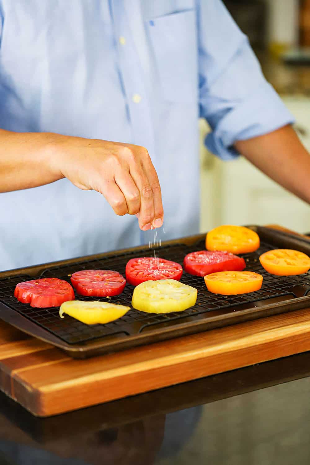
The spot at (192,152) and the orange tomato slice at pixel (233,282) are 0.45 m apart.
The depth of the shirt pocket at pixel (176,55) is 1.54 m.
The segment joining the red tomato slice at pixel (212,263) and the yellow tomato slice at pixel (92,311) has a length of 0.25 m.
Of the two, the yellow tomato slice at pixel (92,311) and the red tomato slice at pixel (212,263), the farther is the red tomato slice.
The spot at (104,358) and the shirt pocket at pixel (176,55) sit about 0.64 m from each other.
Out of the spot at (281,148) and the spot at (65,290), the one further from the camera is the spot at (281,148).
